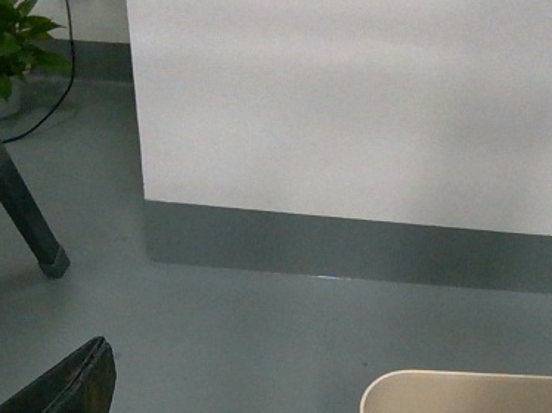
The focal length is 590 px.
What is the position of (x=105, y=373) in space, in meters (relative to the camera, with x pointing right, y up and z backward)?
(-0.028, -0.027, -0.095)

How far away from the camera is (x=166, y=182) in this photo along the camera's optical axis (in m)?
0.96

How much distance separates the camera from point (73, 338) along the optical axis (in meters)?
0.87

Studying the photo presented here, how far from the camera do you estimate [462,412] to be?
544mm

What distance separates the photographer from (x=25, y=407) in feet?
0.25

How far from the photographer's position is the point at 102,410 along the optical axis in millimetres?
93

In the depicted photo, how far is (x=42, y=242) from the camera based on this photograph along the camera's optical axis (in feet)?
3.00

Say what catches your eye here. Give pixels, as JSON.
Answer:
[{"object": "cable", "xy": [73, 55]}]

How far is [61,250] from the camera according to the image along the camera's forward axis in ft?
3.22

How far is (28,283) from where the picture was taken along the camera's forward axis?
3.194ft

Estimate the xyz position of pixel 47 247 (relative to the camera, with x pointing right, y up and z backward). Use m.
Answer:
(-0.357, -0.065, -0.931)
